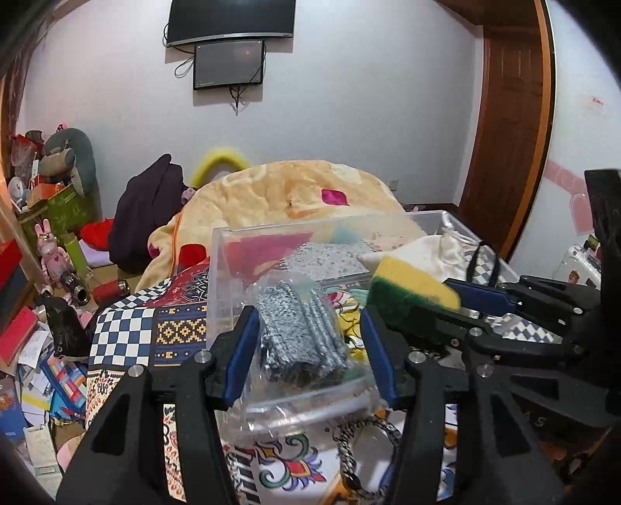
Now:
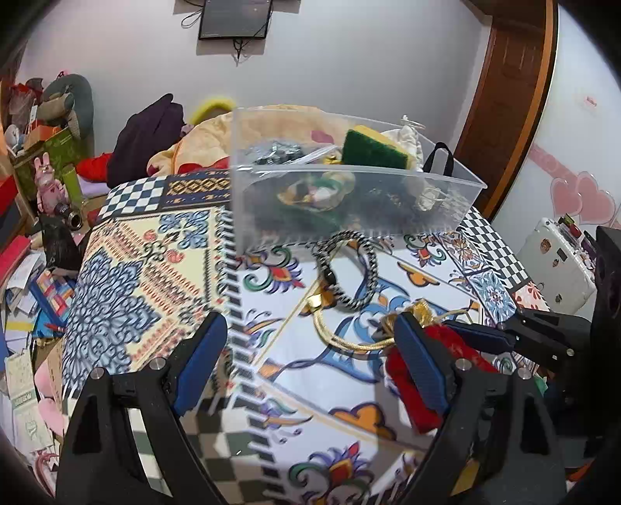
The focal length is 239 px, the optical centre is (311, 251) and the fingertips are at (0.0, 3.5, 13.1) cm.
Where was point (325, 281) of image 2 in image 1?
[347, 485]
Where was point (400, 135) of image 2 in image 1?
[442, 250]
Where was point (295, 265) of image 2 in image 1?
[314, 456]
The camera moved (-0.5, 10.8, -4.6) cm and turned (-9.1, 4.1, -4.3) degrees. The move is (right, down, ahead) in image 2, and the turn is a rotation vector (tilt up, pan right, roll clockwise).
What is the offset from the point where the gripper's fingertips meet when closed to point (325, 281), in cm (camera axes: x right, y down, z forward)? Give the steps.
Same point in image 1: (347, 485)
Lens distortion: too large to triangulate
Depth by eye ≈ 17.6 cm
Right of the camera = (x - centre x) × depth / focal length = (325 - 311) × 17.6 / 239 = 1.0 cm
Down from the camera = (y - centre y) × depth / focal length = (281 - 251) × 17.6 / 239 = 2.2 cm
From the fingertips = (right, down, depth) - fingertips = (1.0, 2.2, 17.6) - (0.0, 3.5, 13.1) = (1.0, -1.3, 4.5) cm
Between the fingers? no
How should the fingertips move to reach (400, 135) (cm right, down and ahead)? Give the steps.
Same point in image 1: (442, 250)
Lens distortion: too large to triangulate
Depth by eye ≈ 22.6 cm
Right of the camera ≈ 9.8 cm
Down from the camera ≈ -12.6 cm
From the fingertips = (right, down, depth) - fingertips = (9.8, -12.6, 22.6) - (0.0, 3.5, 13.1) = (9.8, -16.1, 9.5) cm
Between the fingers? no
